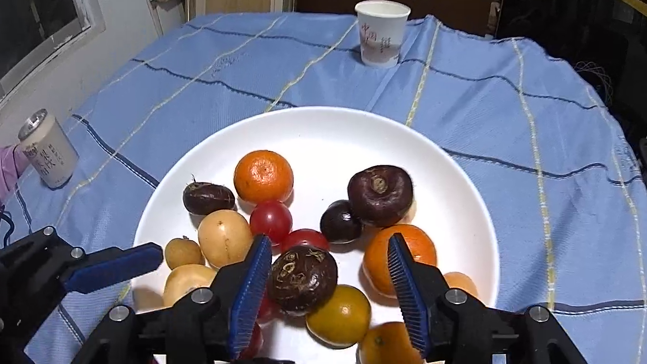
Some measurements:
Ignore everything else; how wide is the dark fruit seen at (380, 193)?
Answer:
4.0 centimeters
Determine the distance from the paper cup seen at (380, 19) to the pale round fruit seen at (224, 236).
Answer:
30.6 centimeters
What's the distance to the white plate seen at (327, 145) from the camera position?
Answer:
26.1 centimeters
